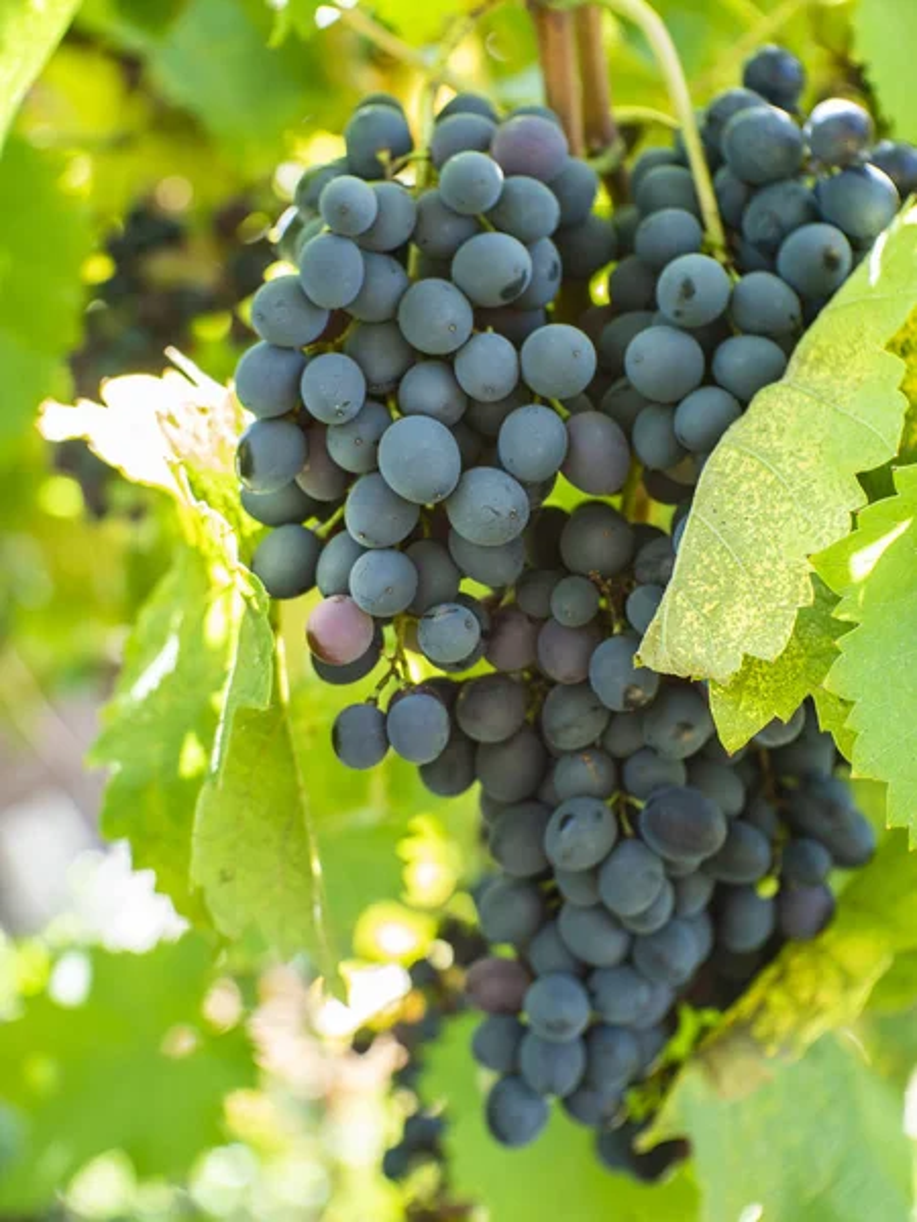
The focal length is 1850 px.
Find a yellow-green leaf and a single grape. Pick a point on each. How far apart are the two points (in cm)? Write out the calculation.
Yellow-green leaf: at (779, 675), depth ~ 32.6 cm
Single grape: at (420, 459), depth ~ 32.6 cm
Offset in the image plane ~ 7.4 cm
Depth offset = 32.6 - 32.6 = 0.0 cm
Distance = sqrt(offset in the image plane**2 + depth offset**2) = sqrt(7.4**2 + 0.0**2) = 7.4 cm
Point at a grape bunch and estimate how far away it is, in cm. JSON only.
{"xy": [538, 585], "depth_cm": 35.3}
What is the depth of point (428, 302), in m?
0.337
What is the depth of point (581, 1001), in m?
0.392
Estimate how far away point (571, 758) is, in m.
0.367
